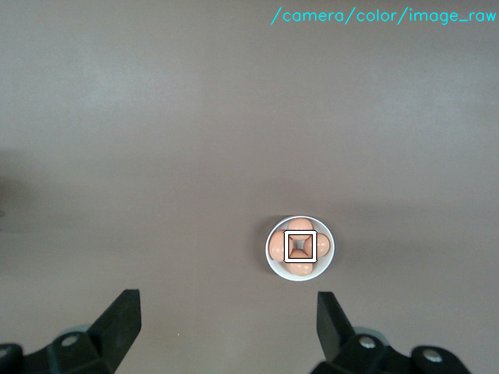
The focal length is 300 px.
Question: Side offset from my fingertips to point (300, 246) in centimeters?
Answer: Right by 10.2 cm

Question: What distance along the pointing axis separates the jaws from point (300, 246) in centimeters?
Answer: 36.8 cm

